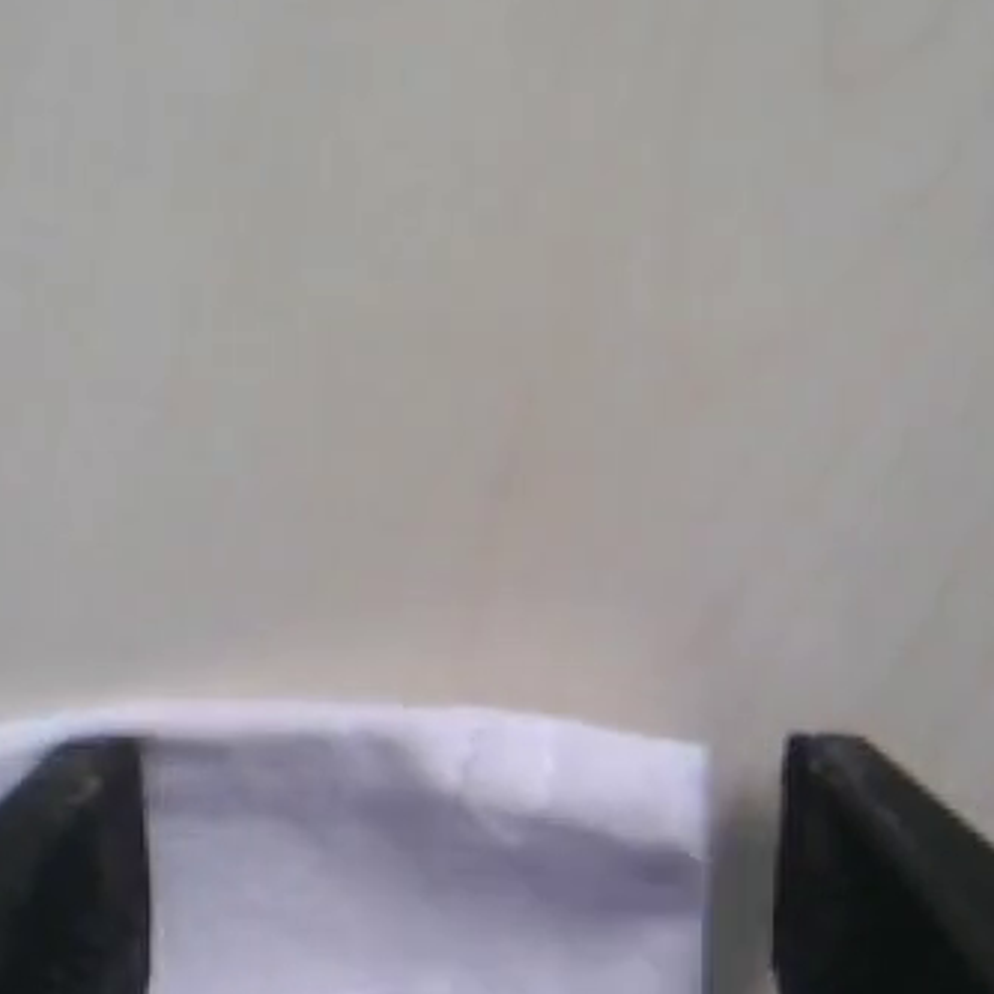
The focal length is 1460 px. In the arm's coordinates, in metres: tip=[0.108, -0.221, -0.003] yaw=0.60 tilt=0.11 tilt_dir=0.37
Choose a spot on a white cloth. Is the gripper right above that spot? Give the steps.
White cloth: at (428, 917)
Going straight down, the gripper lands at: (461, 821)
Offset right in the image ~ -0.003 m
Offset up in the image ~ -0.012 m
Image right, in the arm's axes = (cos(yaw), sin(yaw)) = (cos(0.60), sin(0.60)) = (0.825, 0.565)
Image up, in the arm's axes = (-sin(yaw), cos(yaw)) = (-0.565, 0.825)
Move = offset right * image right + offset up * image up = -0.003 * (0.825, 0.565) + (-0.012) * (-0.565, 0.825) = (0.004, -0.012) m
Goal = tip + move = (0.108, -0.221) + (0.004, -0.012) = (0.112, -0.233) m
Distance to move = sqrt(0.004**2 + (-0.012)**2) = 0.013 m
Lined up (within 0.02 m)? 0.013 < 0.02, so yes
